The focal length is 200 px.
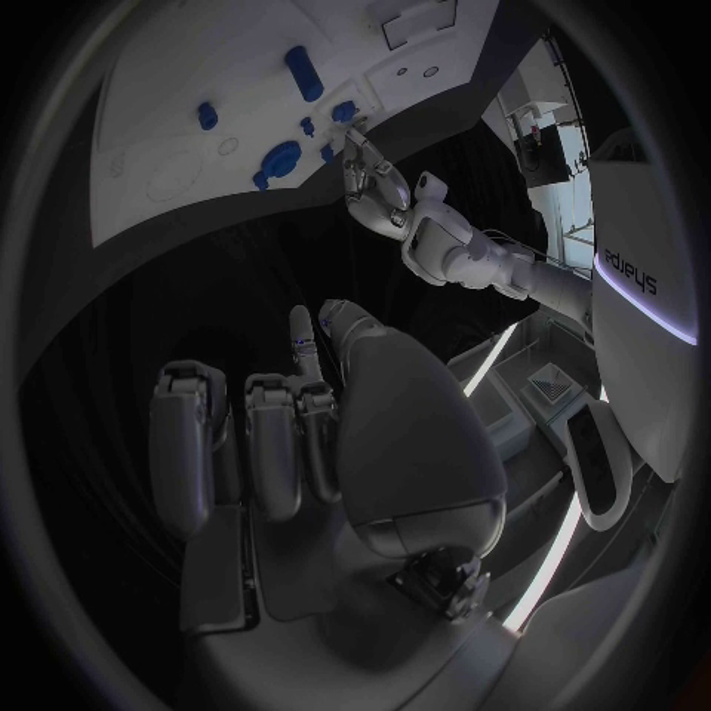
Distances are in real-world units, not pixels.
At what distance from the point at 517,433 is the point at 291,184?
281.8 centimetres

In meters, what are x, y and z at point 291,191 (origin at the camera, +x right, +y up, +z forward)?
(-0.144, 0.312, 0.403)

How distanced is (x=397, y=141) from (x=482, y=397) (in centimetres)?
262.2

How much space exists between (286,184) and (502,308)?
152.7 centimetres

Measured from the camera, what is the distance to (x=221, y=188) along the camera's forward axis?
20.9 cm

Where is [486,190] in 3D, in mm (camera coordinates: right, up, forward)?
(907, 880, 972)

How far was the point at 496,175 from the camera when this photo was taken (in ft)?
3.090

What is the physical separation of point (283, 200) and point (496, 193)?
1428 mm

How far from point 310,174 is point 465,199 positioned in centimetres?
110.9

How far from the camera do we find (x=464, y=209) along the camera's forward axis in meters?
0.990

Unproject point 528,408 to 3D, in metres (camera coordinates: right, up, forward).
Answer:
(2.340, -0.571, 1.970)

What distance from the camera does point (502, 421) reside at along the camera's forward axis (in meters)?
1.983

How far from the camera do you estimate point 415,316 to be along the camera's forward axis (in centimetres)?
107.6

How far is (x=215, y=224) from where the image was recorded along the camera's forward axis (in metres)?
0.297

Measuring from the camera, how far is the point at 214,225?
11.75 inches

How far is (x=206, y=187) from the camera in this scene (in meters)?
0.182

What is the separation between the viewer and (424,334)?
44.64 inches

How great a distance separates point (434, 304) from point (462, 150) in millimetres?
860
